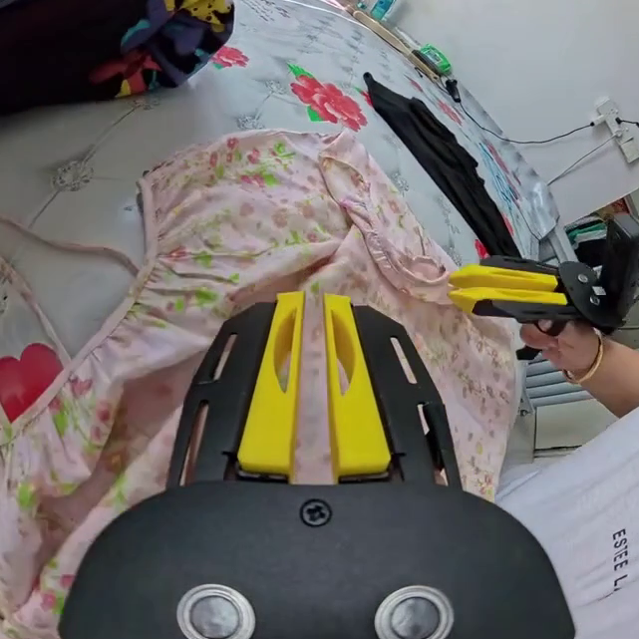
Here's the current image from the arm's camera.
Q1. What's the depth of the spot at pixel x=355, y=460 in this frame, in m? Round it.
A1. ~0.07m.

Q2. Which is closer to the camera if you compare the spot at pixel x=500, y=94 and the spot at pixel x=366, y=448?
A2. The spot at pixel x=366, y=448.

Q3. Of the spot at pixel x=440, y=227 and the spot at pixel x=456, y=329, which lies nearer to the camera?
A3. The spot at pixel x=456, y=329.

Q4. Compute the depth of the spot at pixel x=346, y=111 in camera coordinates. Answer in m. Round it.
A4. ~0.35m.

